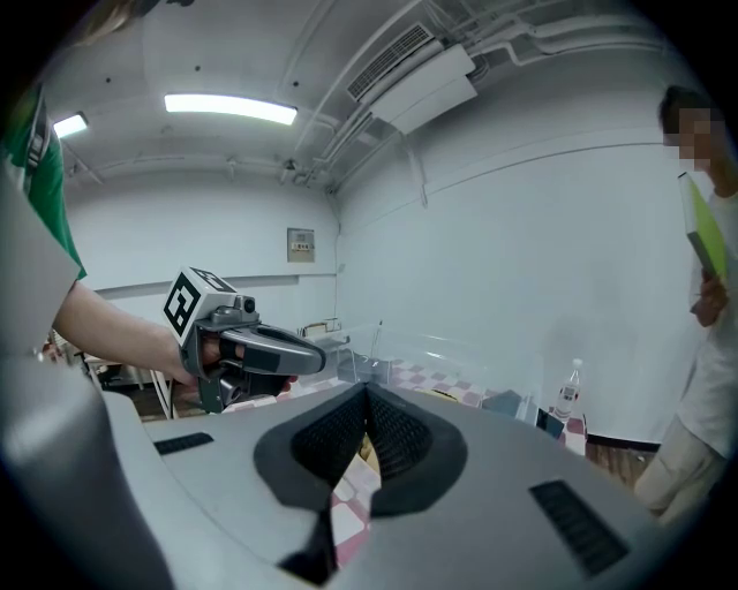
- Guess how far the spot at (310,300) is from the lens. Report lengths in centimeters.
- 279 cm
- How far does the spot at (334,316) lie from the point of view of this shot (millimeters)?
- 3060 mm
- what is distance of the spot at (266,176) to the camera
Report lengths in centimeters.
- 217 cm
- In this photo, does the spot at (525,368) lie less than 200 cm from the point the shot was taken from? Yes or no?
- yes
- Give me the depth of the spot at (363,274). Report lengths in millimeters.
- 2466 mm
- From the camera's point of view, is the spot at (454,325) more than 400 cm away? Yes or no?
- no
